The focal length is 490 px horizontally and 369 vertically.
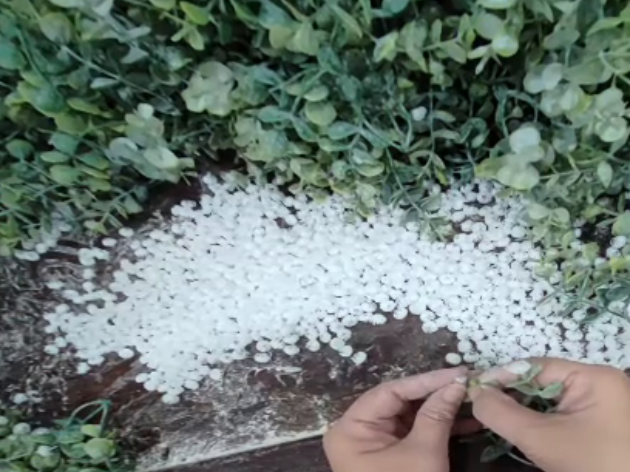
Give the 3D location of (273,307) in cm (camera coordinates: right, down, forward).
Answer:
(-2.7, 6.0, 32.9)

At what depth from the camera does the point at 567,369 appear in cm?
18.6

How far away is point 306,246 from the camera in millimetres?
348

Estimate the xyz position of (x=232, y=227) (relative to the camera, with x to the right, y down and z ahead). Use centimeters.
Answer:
(-5.5, -0.5, 38.7)

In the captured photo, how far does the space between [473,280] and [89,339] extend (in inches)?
11.07

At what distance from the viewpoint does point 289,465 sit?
0.266 m

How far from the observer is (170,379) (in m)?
0.335

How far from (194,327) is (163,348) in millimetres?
31

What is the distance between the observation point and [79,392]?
0.367 m

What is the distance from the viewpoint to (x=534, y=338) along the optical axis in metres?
0.255

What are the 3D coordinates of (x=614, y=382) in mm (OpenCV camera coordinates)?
(123, 75, 172)

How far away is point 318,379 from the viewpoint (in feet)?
0.978

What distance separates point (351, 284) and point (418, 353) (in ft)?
0.242

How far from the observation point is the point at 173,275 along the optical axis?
0.384 metres

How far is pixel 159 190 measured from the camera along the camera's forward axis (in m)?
0.445

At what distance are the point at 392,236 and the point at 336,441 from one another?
0.180 meters
